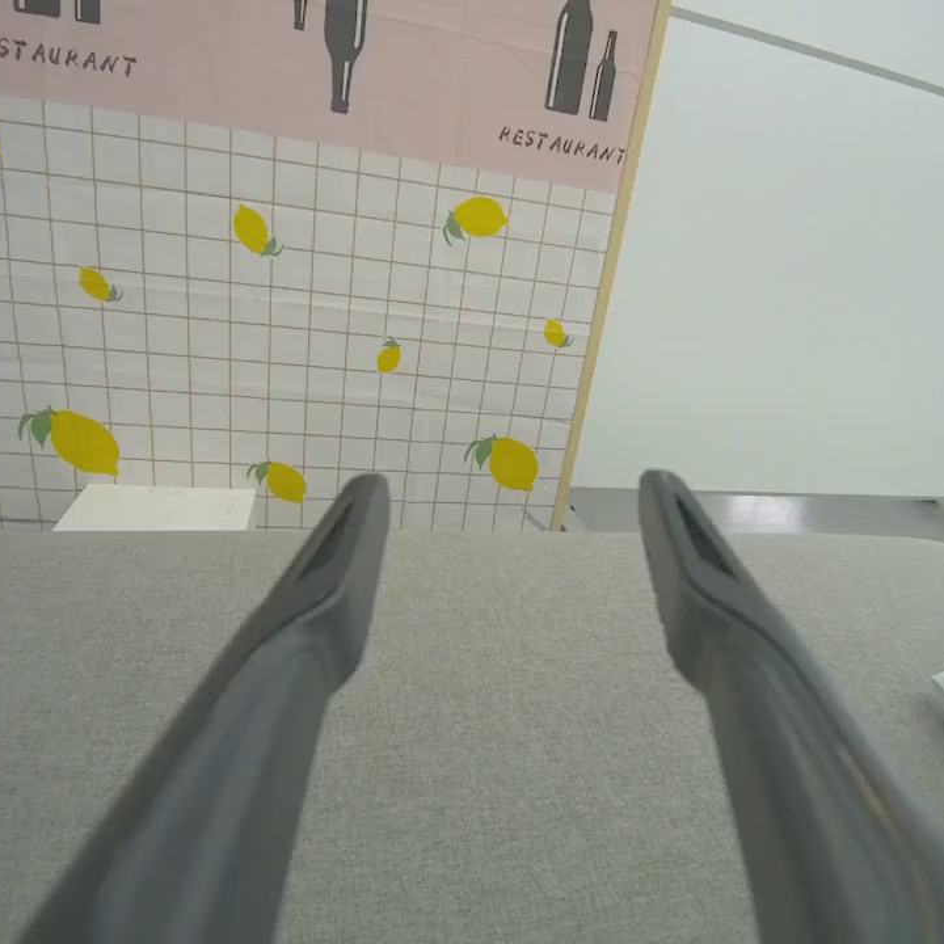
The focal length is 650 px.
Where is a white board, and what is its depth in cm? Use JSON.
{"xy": [867, 220], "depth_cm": 117.3}
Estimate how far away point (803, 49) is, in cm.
102.5
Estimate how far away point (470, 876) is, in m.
0.216
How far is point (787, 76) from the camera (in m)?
1.037
